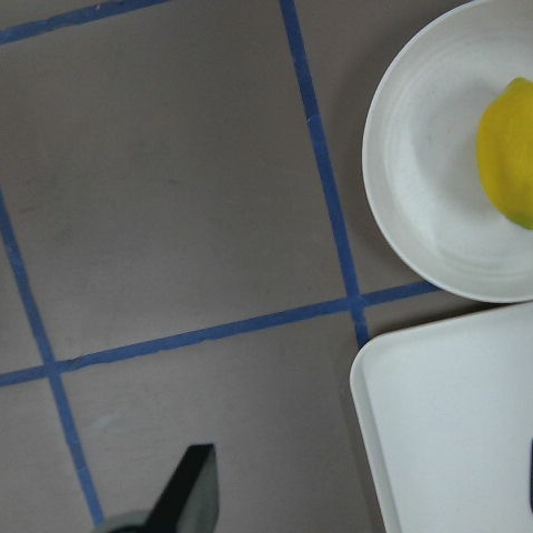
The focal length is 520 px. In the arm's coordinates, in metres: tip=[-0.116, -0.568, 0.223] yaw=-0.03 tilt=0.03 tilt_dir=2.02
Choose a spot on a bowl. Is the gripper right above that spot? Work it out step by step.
Bowl: pixel (434, 213)
Spot straight below the gripper: (352, 317)
Error right in the picture ≈ 0.060 m
Error up in the picture ≈ 0.076 m
Picture right, in the arm's axes = (cos(yaw), sin(yaw)) = (cos(-0.03), sin(-0.03)) = (1.000, -0.030)
Picture up, in the arm's axes = (-sin(yaw), cos(yaw)) = (0.030, 1.000)
Move = error right × picture right + error up × picture up = 0.060 × (1.000, -0.030) + 0.076 × (0.030, 1.000) = (0.062, 0.074) m
Target = tip + move = (-0.116, -0.568) + (0.062, 0.074) = (-0.054, -0.494) m
Distance to move = √(0.062² + 0.074²) = 0.097 m
Lined up (within 0.02 m)? 0.097 ≥ 0.02, so no
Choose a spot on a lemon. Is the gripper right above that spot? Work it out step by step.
Lemon: pixel (531, 127)
Spot straight below the gripper: (352, 317)
Error right in the picture ≈ 0.105 m
Error up in the picture ≈ 0.124 m
Picture right, in the arm's axes = (cos(yaw), sin(yaw)) = (cos(-0.03), sin(-0.03)) = (1.000, -0.030)
Picture up, in the arm's axes = (-sin(yaw), cos(yaw)) = (0.030, 1.000)
Move = error right × picture right + error up × picture up = 0.105 × (1.000, -0.030) + 0.124 × (0.030, 1.000) = (0.109, 0.121) m
Target = tip + move = (-0.116, -0.568) + (0.109, 0.121) = (-0.007, -0.447) m
Distance to move = √(0.109² + 0.121²) = 0.163 m
Lined up (within 0.02 m)? 0.163 ≥ 0.02, so no
